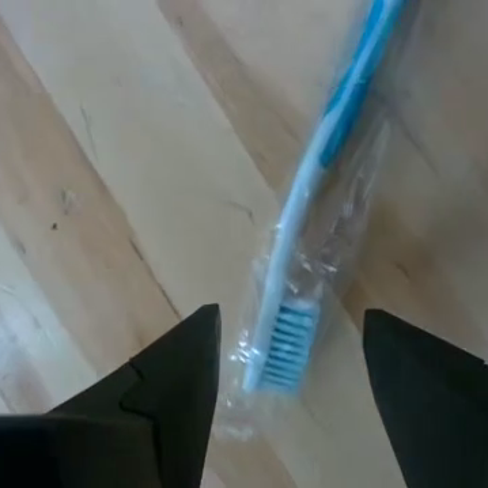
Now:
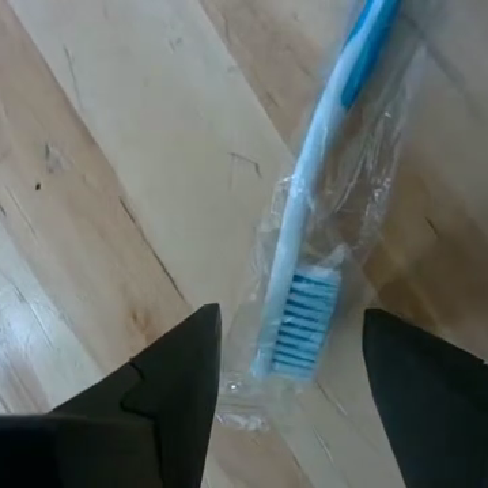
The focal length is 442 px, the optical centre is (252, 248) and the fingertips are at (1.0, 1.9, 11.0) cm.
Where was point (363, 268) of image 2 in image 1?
[341, 300]
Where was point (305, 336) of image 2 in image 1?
[289, 359]
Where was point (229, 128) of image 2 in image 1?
[225, 180]
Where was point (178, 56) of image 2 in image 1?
[181, 118]
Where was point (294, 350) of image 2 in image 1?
[280, 370]
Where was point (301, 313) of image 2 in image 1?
[286, 339]
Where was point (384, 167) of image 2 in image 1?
[358, 218]
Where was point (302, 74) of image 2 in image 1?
[288, 137]
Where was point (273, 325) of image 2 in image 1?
[263, 347]
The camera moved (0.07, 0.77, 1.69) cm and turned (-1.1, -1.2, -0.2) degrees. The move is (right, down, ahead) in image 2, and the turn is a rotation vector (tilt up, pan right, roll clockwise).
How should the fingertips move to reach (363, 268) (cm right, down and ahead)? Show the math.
In image 1: (341, 300)
Lens distortion: small
Without the rotation = (341, 300) rotated by (1.1, 1.2, 0.2) degrees = (350, 292)
Disparity in y = 292 - 268 = 24 px
Pixels from centre = 292 - 248 = 44 px
Depth = (focal length · move down - pixels from centre · move ahead) / disparity = (442 · 0.77 - 44 · 1.69) / 24 = (340.34 - 74.36) / 24 = 265.98 / 24 = 11.1 cm
Right of the camera = (x - centre x) · depth / focal length = (363 - 252) · 11.1 / 442 = 2.8 cm
Down from the camera = (y - centre y) · depth / focal length = (268 - 248) · 11.1 / 442 = 0.5 cm
Offset = (right, down, depth) - fingertips = (2.8, 0.5, 11.1) - (1.0, 1.9, 11.0) = (1.8, -1.4, 0.1) cm
Between the fingers? maybe
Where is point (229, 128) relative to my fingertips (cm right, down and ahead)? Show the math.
In image 1: (225, 180)
Lens distortion: small
Without the rotation = (225, 180) rotated by (1.1, 1.2, 0.2) degrees = (234, 171)
Disparity in y = 171 - 128 = 43 px
Pixels from centre = 171 - 248 = -77 px
Depth = (focal length · move down - pixels from centre · move ahead) / disparity = (442 · 0.77 - (-77) · 1.69) / 43 = (340.34 - (-130.13)) / 43 = 470.47 / 43 = 10.9 cm
Right of the camera = (x - centre x) · depth / focal length = (229 - 252) · 10.9 / 442 = -0.6 cm
Down from the camera = (y - centre y) · depth / focal length = (128 - 248) · 10.9 / 442 = -3.0 cm
Offset = (right, down, depth) - fingertips = (-0.6, -3.0, 10.9) - (1.0, 1.9, 11.0) = (-1.6, -4.9, -0.1) cm
Between the fingers? no
